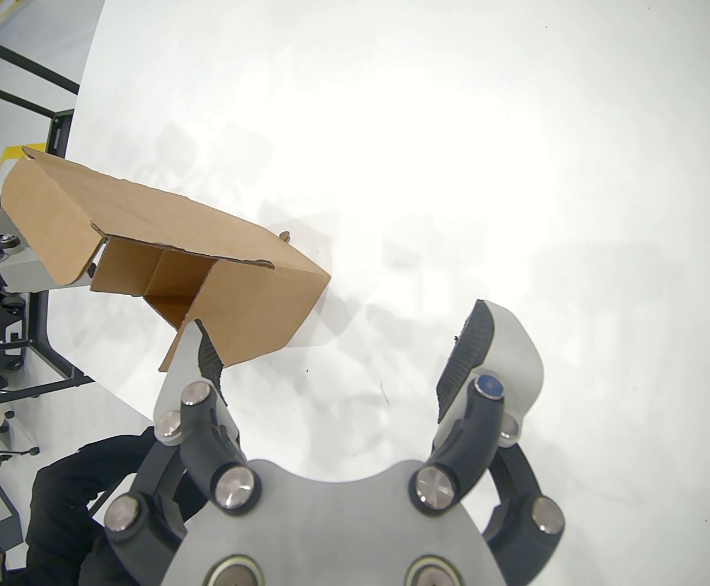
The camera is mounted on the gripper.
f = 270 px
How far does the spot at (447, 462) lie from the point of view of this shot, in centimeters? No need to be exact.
6 cm.
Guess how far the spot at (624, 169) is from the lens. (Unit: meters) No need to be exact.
0.15 m.
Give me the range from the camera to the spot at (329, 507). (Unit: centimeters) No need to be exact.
5 cm.
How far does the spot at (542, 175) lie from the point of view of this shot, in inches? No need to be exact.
7 in.
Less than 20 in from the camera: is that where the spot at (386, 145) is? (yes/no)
Yes.
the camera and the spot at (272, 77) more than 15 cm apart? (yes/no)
Yes.
